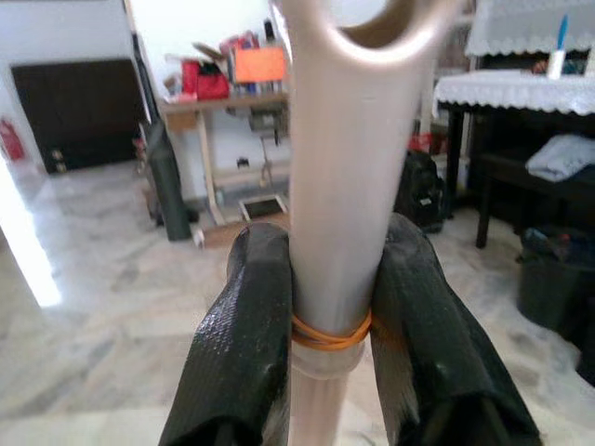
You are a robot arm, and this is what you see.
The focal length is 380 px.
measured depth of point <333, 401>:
11.6 cm
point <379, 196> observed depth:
7.0 cm
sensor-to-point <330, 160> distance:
6.5 cm
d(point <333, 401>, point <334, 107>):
9.2 cm
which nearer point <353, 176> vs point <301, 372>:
Point <353, 176>
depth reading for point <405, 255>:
8.1 cm
